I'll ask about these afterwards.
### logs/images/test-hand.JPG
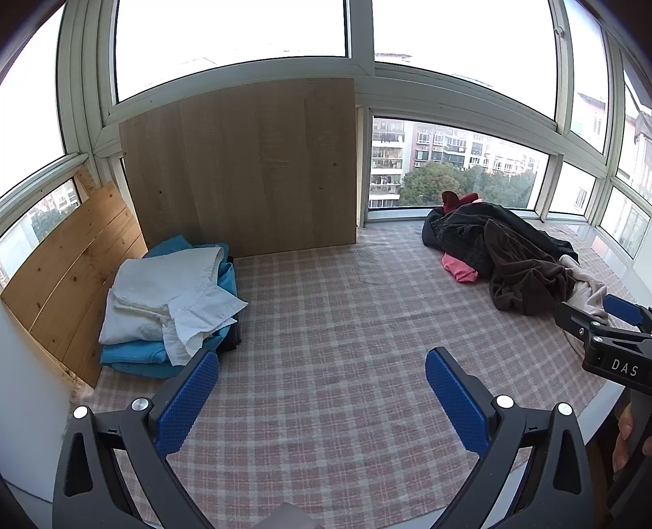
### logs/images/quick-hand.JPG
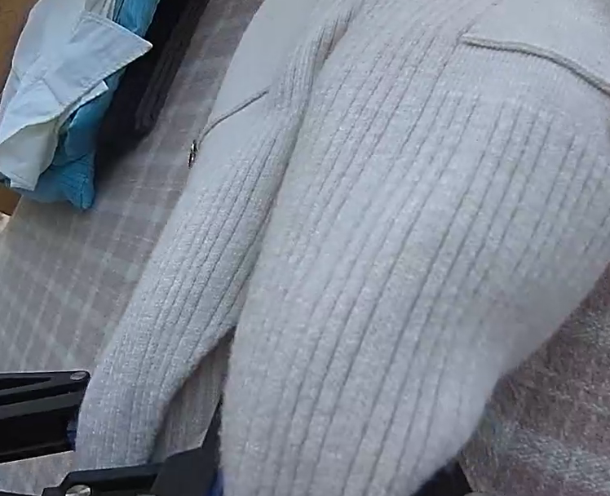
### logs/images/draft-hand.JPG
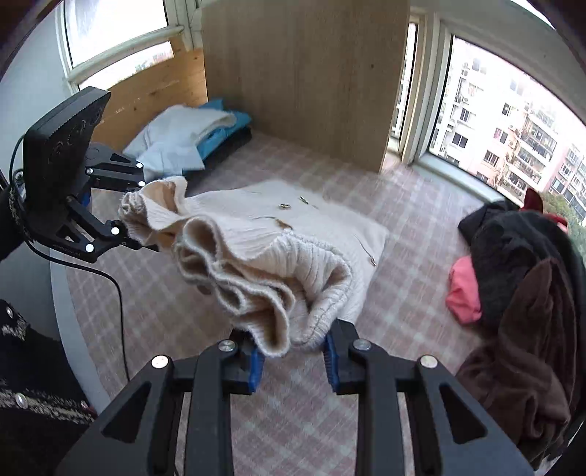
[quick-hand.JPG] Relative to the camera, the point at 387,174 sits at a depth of 108 millimetres.
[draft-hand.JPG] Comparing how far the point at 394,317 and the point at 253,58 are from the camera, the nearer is the point at 394,317.
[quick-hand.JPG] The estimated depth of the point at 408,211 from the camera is 102 millimetres.
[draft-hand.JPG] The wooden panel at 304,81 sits 379 millimetres from the camera.
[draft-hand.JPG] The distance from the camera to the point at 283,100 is 440 millimetres.
